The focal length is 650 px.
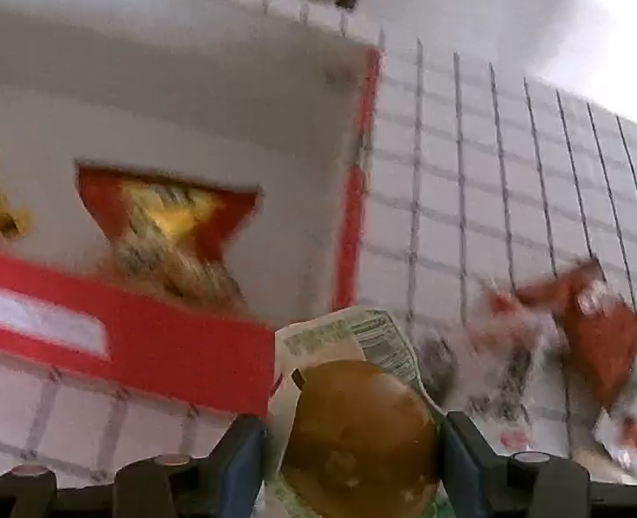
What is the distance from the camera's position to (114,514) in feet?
0.270

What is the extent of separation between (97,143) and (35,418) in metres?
0.192

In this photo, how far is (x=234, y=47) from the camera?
1.272 ft

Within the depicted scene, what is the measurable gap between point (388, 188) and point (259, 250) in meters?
0.116

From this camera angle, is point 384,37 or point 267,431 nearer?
point 267,431

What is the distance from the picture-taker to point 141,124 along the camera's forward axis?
0.428 meters

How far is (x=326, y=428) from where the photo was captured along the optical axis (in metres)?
0.128

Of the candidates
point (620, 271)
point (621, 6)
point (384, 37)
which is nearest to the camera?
point (620, 271)

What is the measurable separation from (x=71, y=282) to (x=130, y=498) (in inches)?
6.61

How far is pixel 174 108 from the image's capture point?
1.395ft

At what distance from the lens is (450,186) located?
1.561ft

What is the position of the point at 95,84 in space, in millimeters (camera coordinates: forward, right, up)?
(415, -152, 119)

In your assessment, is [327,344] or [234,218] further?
[234,218]

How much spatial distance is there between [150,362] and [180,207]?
0.261 ft

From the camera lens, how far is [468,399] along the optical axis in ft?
1.110

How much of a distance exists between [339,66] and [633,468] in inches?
12.17

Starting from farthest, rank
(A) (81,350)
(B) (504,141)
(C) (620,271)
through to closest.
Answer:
1. (B) (504,141)
2. (C) (620,271)
3. (A) (81,350)

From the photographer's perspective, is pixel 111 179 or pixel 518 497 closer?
pixel 518 497

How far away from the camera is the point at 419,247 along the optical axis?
1.416 feet

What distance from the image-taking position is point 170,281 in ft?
0.990

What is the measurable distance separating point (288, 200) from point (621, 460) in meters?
0.264

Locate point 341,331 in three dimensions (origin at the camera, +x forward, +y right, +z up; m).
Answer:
(0.145, 0.005, -0.016)

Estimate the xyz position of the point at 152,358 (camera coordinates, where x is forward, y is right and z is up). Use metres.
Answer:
(0.282, -0.074, -0.044)
